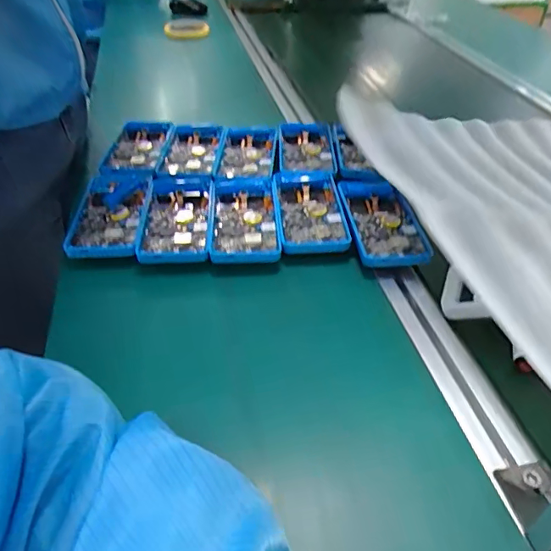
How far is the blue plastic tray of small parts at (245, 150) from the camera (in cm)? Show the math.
Edges: (219, 157), (275, 156)
Physical size ≈ 7.3 cm
Size in the image = sqrt((275 - 219)^2 + (157 - 156)^2) = 56 px
Focal length ≈ 480 px
Distance = focal length * physical size / size in the image = 480 * 7.3 / 56 = 62.6 cm
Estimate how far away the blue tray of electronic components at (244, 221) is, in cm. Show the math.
Edges: (244, 179), (244, 263)
Physical size ≈ 9.0 cm
Size in the image = 263 - 179 = 84 px
Distance = focal length * physical size / size in the image = 480 * 9.0 / 84 = 51.4 cm
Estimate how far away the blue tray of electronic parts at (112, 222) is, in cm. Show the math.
Edges: (67, 257), (150, 178)
Physical size ≈ 12.5 cm
Size in the image = sqrt((150 - 67)^2 + (257 - 178)^2) = 115 px
Distance = focal length * physical size / size in the image = 480 * 12.5 / 115 = 52.2 cm
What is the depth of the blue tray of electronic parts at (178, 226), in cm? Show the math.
Edges: (173, 178), (173, 264)
Physical size ≈ 9.1 cm
Size in the image = 264 - 178 = 86 px
Distance = focal length * physical size / size in the image = 480 * 9.1 / 86 = 50.8 cm
